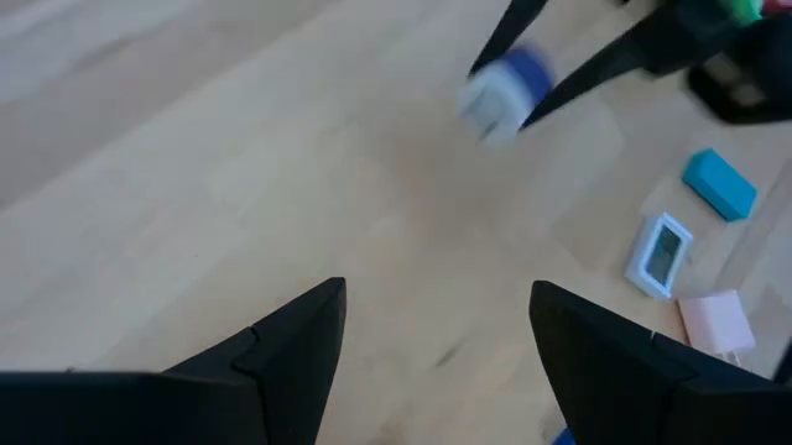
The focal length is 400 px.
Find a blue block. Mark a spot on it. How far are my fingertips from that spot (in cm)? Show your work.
Where the fingertips would meet: pixel (436, 296), depth: about 11.0 cm
Blue block: pixel (710, 177), depth: about 34.7 cm
Ahead = object depth - fingertip depth = 34.7 - 11.0 = 23.7 cm
Right of the fingertips: about 26.2 cm
Down from the fingertips: about -6.2 cm
Distance = sqrt(ahead^2 + right^2 + down^2) = sqrt(23.7^2 + 26.2^2 + (-6.2)^2) = 35.9 cm
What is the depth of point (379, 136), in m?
0.284
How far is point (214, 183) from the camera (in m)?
0.247
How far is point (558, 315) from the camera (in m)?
0.089
